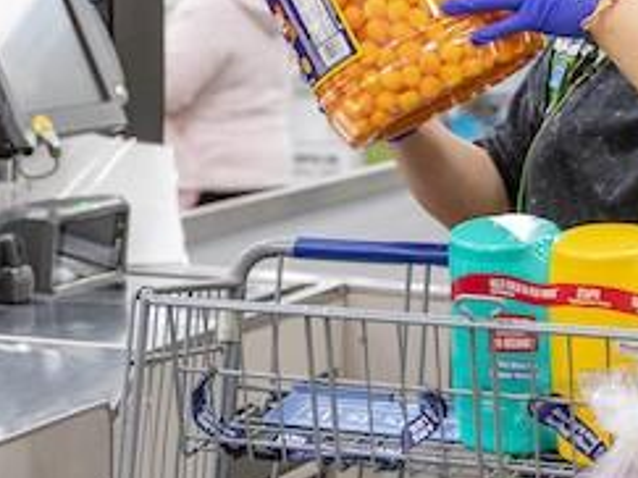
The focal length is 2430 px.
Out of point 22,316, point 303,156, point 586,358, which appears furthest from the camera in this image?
point 303,156

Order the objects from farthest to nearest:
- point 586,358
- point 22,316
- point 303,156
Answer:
point 303,156 > point 22,316 > point 586,358

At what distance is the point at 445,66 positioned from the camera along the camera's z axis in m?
2.10

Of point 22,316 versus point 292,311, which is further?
point 22,316

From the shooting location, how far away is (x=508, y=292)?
6.44ft

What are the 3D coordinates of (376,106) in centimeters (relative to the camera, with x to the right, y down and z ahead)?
(5, -11, 210)

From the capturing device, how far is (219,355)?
7.00ft

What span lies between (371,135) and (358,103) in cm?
4

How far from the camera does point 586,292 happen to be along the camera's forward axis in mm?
1913

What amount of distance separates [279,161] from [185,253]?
265cm

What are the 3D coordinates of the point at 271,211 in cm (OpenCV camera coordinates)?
(-10, -6, 496)

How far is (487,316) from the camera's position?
1.98 metres

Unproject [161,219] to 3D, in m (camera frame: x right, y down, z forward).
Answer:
(-0.26, -0.03, 3.97)

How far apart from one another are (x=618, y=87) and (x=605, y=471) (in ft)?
2.11

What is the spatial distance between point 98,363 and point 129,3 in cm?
223

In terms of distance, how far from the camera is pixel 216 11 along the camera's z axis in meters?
6.60

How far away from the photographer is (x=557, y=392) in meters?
1.91

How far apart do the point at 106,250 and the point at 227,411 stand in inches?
67.7

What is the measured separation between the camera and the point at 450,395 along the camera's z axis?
1.99 meters

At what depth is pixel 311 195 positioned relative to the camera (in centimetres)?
515

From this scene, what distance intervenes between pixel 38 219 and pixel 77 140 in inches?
12.9
